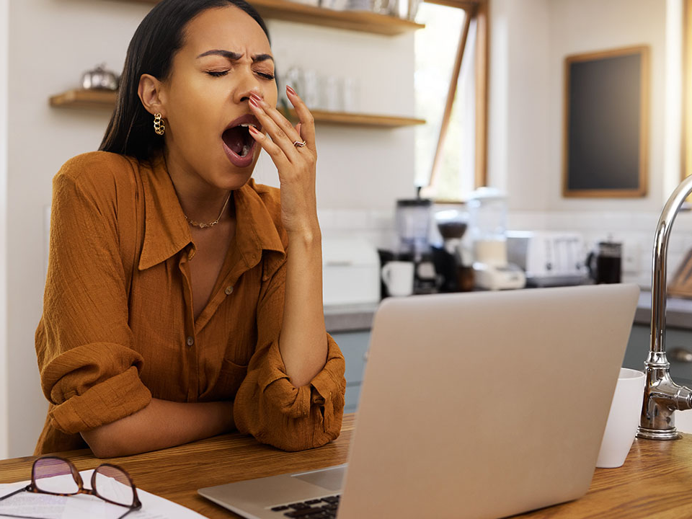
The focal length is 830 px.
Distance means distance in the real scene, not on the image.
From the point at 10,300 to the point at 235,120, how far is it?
1.76 metres

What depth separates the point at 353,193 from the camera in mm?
3567

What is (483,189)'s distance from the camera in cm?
405

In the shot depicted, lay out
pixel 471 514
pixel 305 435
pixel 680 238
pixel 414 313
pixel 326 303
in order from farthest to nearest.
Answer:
1. pixel 680 238
2. pixel 326 303
3. pixel 305 435
4. pixel 471 514
5. pixel 414 313

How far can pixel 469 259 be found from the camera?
138 inches

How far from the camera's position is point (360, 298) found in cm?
318

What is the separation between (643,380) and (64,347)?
0.81 m

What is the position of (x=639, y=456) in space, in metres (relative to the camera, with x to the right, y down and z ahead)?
(0.41, 0.27, 1.18)

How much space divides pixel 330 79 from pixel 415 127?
59 cm

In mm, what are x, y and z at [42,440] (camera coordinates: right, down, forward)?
(-495, 295, 1343)

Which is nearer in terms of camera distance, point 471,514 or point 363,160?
point 471,514

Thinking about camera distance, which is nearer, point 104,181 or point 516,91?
point 104,181

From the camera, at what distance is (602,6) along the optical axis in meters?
4.12

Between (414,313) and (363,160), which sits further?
(363,160)

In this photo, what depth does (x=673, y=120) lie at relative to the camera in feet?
12.8

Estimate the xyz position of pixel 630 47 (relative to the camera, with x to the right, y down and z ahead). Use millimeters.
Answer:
(1350, -1005, 4004)

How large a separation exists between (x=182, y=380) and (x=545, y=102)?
3417 mm

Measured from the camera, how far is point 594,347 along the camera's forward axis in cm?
87

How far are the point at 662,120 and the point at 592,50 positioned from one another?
1.78 feet

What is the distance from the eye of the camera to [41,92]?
110 inches

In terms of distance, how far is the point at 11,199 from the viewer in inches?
108

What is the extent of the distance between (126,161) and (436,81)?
310 cm

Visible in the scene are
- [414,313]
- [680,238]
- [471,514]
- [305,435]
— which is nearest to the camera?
[414,313]
